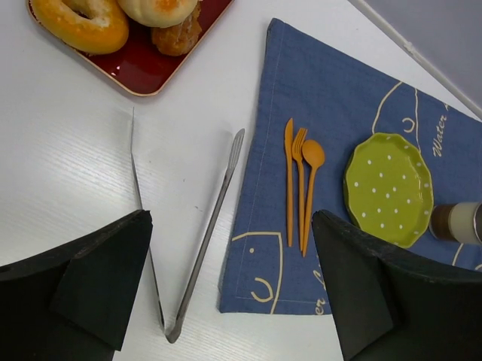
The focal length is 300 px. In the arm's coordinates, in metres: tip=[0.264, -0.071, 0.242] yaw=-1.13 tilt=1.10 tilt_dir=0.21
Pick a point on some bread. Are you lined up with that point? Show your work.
Bread: at (151, 13)
Where the gripper would land if it went straight down: (163, 227)
Error right in the picture: about -0.032 m
Error up in the picture: about 0.223 m
Picture right, in the arm's axes = (cos(yaw), sin(yaw)) = (cos(-1.13), sin(-1.13)) = (0.427, -0.904)
Picture up, in the arm's axes = (-sin(yaw), cos(yaw)) = (0.904, 0.427)
Move = error right * picture right + error up * picture up = -0.032 * (0.427, -0.904) + 0.223 * (0.904, 0.427) = (0.188, 0.124) m
Goal = tip + move = (0.264, -0.071) + (0.188, 0.124) = (0.452, 0.053) m
Length of the move = sqrt(0.188^2 + 0.124^2) = 0.225 m
Lined up (within 0.02 m)? 0.225 >= 0.02, so no
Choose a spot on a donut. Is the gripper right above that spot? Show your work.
Donut: at (93, 26)
Where the gripper would land if it went straight down: (163, 227)
Error right in the picture: about -0.089 m
Error up in the picture: about 0.213 m
Picture right, in the arm's axes = (cos(yaw), sin(yaw)) = (cos(-1.13), sin(-1.13)) = (0.427, -0.904)
Picture up, in the arm's axes = (-sin(yaw), cos(yaw)) = (0.904, 0.427)
Move = error right * picture right + error up * picture up = -0.089 * (0.427, -0.904) + 0.213 * (0.904, 0.427) = (0.155, 0.171) m
Goal = tip + move = (0.264, -0.071) + (0.155, 0.171) = (0.419, 0.100) m
Length of the move = sqrt(0.155^2 + 0.171^2) = 0.231 m
Lined up (within 0.02 m)? 0.231 >= 0.02, so no
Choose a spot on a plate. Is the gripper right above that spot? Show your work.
Plate: at (388, 193)
Where the gripper would land if it went straight down: (163, 227)
Error right in the picture: about 0.370 m
Error up in the picture: about 0.055 m
Picture right, in the arm's axes = (cos(yaw), sin(yaw)) = (cos(-1.13), sin(-1.13)) = (0.427, -0.904)
Picture up, in the arm's axes = (-sin(yaw), cos(yaw)) = (0.904, 0.427)
Move = error right * picture right + error up * picture up = 0.370 * (0.427, -0.904) + 0.055 * (0.904, 0.427) = (0.208, -0.311) m
Goal = tip + move = (0.264, -0.071) + (0.208, -0.311) = (0.472, -0.382) m
Length of the move = sqrt(0.208^2 + (-0.311)^2) = 0.374 m
Lined up (within 0.02 m)? 0.374 >= 0.02, so no
